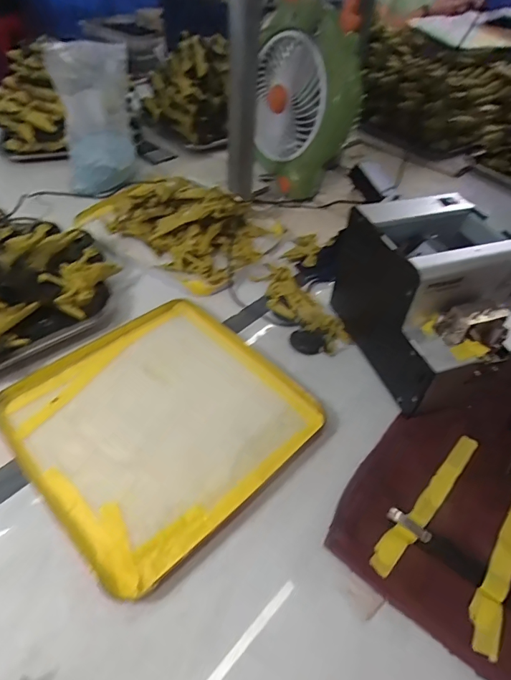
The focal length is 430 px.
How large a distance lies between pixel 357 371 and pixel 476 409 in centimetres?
12.2

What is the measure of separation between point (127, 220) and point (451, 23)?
1.50 meters

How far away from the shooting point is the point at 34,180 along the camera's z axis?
0.69 m

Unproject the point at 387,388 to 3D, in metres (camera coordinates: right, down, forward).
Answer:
(0.139, 0.051, 0.450)

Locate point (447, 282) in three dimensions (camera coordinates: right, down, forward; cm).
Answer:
(17.2, -5.2, 38.2)

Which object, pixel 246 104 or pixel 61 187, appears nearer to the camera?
pixel 246 104

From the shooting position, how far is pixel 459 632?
11.92 inches

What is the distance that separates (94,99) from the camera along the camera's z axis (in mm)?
625

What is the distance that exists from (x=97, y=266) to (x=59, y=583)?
1.077 ft

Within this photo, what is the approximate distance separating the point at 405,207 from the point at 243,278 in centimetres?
21.5

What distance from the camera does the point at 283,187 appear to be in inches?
28.73

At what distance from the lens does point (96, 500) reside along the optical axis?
1.162ft

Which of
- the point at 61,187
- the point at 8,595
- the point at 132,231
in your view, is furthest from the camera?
the point at 61,187

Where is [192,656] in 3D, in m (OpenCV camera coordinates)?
(-0.044, 0.221, 0.300)

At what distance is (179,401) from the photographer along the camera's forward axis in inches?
17.03

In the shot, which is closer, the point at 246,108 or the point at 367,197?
the point at 246,108

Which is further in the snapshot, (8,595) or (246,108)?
(246,108)

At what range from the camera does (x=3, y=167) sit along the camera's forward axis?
28.82 inches

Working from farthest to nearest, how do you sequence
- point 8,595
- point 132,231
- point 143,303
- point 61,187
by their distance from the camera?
point 61,187 → point 132,231 → point 143,303 → point 8,595

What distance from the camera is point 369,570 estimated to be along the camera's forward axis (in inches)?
12.95

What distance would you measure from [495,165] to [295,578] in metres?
0.85

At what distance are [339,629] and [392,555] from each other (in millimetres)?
66

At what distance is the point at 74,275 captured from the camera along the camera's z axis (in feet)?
1.55
